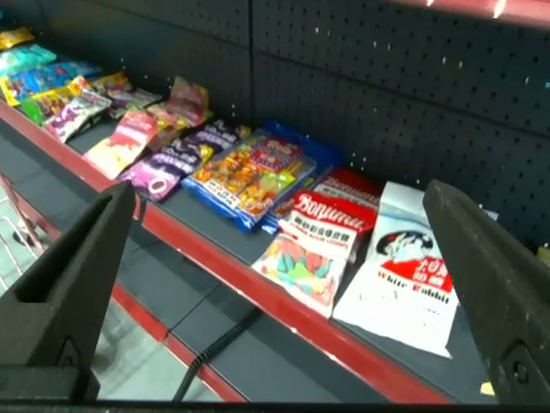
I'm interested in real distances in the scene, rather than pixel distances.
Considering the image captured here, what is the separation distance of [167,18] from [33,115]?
1.231 ft

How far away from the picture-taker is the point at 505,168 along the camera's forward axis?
56.1 cm

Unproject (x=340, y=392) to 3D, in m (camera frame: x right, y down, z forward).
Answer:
(0.142, 0.403, 0.826)

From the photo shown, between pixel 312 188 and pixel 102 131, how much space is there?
0.490m

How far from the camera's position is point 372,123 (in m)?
0.640

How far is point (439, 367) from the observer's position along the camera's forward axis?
45.2 cm

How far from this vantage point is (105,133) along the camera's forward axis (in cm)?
80.3

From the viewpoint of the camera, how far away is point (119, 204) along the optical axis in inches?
4.38

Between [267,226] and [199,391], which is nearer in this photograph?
[267,226]

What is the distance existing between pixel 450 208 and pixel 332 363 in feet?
2.739

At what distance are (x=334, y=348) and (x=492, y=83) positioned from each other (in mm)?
398

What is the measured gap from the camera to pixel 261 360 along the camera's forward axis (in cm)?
87.3

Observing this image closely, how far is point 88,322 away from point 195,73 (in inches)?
32.42

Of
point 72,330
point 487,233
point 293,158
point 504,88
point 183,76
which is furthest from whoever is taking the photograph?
point 183,76

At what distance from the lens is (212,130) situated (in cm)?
77.8

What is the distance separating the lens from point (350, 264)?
1.769ft

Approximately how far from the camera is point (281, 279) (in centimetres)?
52.7

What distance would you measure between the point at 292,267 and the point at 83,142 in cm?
54.5

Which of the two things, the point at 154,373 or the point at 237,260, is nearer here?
the point at 237,260

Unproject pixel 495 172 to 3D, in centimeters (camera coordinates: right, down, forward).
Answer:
(32.0, -4.9, 57.2)

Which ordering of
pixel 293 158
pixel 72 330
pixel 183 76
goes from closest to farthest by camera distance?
pixel 72 330 → pixel 293 158 → pixel 183 76

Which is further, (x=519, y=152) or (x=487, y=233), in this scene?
(x=519, y=152)

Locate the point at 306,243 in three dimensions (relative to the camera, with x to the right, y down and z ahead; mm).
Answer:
(45, 54, 546)
